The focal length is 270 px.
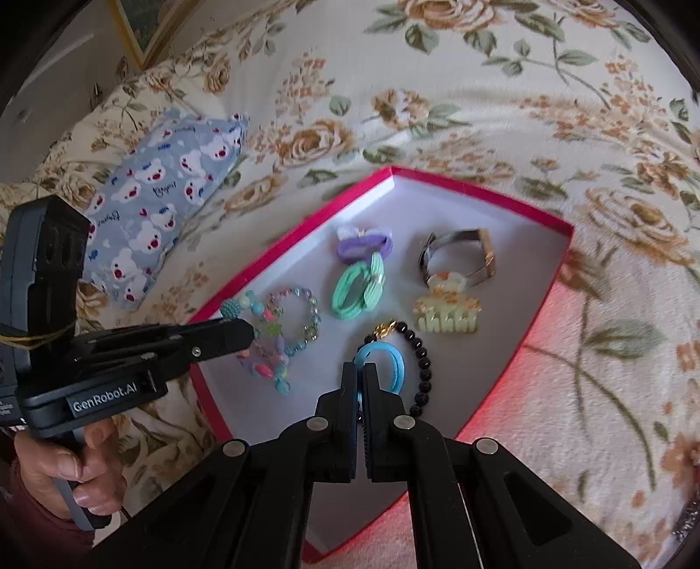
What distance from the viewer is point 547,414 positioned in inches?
4.39

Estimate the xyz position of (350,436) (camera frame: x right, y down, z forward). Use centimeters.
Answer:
(-0.2, 4.2, 7.6)

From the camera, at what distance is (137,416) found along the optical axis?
229 mm

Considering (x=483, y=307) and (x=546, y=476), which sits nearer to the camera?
(x=546, y=476)

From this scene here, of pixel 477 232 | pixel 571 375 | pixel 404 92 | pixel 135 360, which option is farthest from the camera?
pixel 404 92

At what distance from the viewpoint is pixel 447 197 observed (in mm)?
250

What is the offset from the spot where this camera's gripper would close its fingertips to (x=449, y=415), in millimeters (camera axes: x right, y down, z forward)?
(52, 28, 5)

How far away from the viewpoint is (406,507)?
0.108 m

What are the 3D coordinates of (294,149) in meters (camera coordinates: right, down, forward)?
(-0.124, -0.308, 0.479)

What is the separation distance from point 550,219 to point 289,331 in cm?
23.7

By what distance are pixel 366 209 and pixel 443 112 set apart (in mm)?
271

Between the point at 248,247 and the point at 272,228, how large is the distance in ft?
0.136

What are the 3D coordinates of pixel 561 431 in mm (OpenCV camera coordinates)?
(112, 72, 101)

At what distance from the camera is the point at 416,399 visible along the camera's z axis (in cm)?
14.4

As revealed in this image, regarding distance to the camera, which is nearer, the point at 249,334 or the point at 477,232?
the point at 249,334

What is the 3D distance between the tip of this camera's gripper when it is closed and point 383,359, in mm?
43

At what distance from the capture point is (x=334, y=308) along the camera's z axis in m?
0.200

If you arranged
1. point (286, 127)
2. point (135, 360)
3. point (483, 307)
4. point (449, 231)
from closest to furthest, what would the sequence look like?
point (135, 360), point (483, 307), point (449, 231), point (286, 127)

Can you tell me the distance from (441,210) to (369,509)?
253 mm

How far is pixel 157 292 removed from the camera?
0.401 metres

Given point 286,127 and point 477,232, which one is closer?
point 477,232

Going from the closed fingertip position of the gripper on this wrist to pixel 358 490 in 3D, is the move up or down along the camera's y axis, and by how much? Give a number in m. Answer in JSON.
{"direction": "down", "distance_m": 0.069}

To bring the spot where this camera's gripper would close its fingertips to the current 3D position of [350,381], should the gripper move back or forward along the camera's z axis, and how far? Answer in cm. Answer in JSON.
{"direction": "back", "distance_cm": 2.5}

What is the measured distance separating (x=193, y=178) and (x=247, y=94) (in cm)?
25.5

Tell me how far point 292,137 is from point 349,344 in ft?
1.595

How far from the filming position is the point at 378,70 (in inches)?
13.61

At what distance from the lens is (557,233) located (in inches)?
6.92
